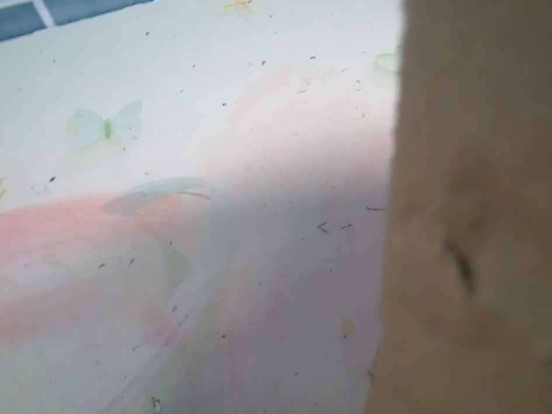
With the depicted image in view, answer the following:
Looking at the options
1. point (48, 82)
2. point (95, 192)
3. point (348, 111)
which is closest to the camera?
point (95, 192)

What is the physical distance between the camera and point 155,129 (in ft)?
0.884

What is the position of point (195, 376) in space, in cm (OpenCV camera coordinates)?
(-3.3, 6.9, 17.0)

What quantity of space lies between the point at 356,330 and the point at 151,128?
0.175m

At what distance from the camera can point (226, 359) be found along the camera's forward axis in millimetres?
173

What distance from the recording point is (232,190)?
0.232m

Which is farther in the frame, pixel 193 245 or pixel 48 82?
pixel 48 82

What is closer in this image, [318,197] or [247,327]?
[247,327]

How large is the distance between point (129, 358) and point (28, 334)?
0.049 m

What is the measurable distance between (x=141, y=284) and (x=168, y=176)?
0.065 meters

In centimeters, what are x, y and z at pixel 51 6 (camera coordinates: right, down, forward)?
(-16.7, -14.1, 37.2)

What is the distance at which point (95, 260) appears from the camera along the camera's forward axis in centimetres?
21.4

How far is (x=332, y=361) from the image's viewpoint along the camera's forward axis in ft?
0.539

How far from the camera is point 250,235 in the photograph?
0.211 meters

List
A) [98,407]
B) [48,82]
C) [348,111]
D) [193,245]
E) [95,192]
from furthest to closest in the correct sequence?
1. [48,82]
2. [348,111]
3. [95,192]
4. [193,245]
5. [98,407]

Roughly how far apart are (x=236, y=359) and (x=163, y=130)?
15.0 cm

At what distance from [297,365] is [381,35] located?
24.5 cm

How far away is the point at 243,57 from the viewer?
1.008 ft

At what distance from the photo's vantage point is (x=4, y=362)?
0.616 feet

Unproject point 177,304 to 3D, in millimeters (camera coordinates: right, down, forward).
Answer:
(-44, 44, 193)

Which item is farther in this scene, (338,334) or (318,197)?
(318,197)

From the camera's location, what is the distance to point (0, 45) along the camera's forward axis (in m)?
0.336

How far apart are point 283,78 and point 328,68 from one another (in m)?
0.033
